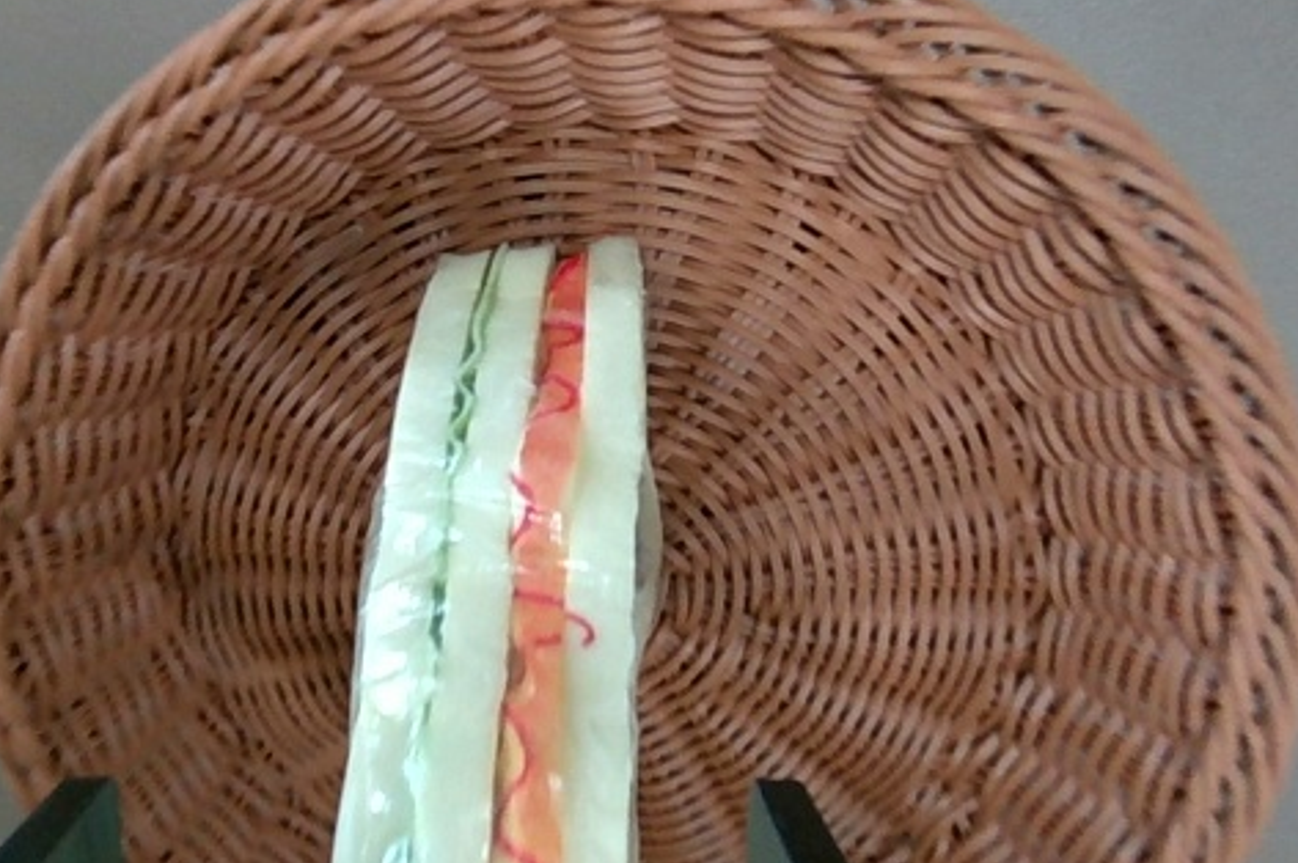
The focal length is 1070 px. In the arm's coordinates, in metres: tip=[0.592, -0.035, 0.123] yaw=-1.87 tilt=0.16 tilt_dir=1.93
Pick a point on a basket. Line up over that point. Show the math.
Basket: pixel (955, 410)
Spot straight below the gripper: (454, 761)
Offset right in the picture ~ 0.101 m
Offset up in the picture ~ 0.038 m
Picture right, in the arm's axes = (cos(yaw), sin(yaw)) = (cos(-1.87), sin(-1.87)) = (-0.295, -0.956)
Picture up, in the arm's axes = (-sin(yaw), cos(yaw)) = (0.956, -0.295)
Move = offset right * picture right + offset up * picture up = 0.101 * (-0.295, -0.956) + 0.038 * (0.956, -0.295) = (0.007, -0.108) m
Goal = tip + move = (0.592, -0.035) + (0.007, -0.108) = (0.599, -0.143) m
Distance to move = sqrt(0.007**2 + (-0.108)**2) = 0.108 m
Lined up before the move (within 0.02 m)? 0.108 >= 0.02, so no
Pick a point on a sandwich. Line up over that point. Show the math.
Sandwich: pixel (490, 660)
Spot straight below the gripper: (454, 761)
Offset right in the picture ~ 0.004 m
Offset up in the picture ~ 0.013 m
Picture right, in the arm's axes = (cos(yaw), sin(yaw)) = (cos(-1.87), sin(-1.87)) = (-0.295, -0.956)
Picture up, in the arm's axes = (-sin(yaw), cos(yaw)) = (0.956, -0.295)
Move = offset right * picture right + offset up * picture up = 0.004 * (-0.295, -0.956) + 0.013 * (0.956, -0.295) = (0.011, -0.008) m
Goal = tip + move = (0.592, -0.035) + (0.011, -0.008) = (0.603, -0.043) m
Distance to move = sqrt(0.011**2 + (-0.008)**2) = 0.014 m
Lined up before the move (within 0.02 m)? 0.014 < 0.02, so yes
